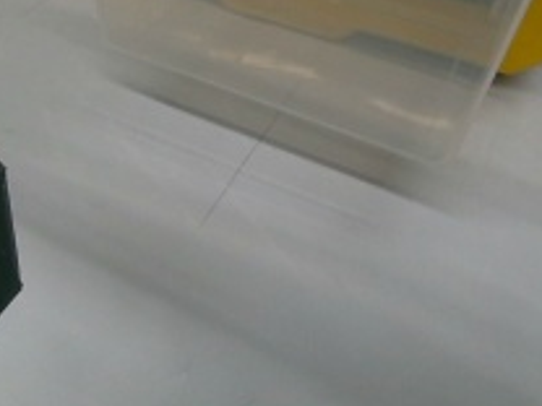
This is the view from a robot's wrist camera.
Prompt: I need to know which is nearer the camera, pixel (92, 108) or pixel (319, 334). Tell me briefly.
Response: Between pixel (92, 108) and pixel (319, 334), the one that comes first in depth is pixel (319, 334).

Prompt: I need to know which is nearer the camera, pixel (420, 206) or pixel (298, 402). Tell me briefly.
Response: Between pixel (420, 206) and pixel (298, 402), the one that comes first in depth is pixel (298, 402).

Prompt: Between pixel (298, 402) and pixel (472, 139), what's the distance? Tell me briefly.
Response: Measured point to point, pixel (298, 402) and pixel (472, 139) are 0.113 m apart.

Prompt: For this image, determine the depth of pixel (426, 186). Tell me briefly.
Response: Pixel (426, 186) appears at a camera distance of 0.182 m.

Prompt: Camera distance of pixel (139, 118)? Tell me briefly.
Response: The camera sees pixel (139, 118) at a depth of 0.193 m.

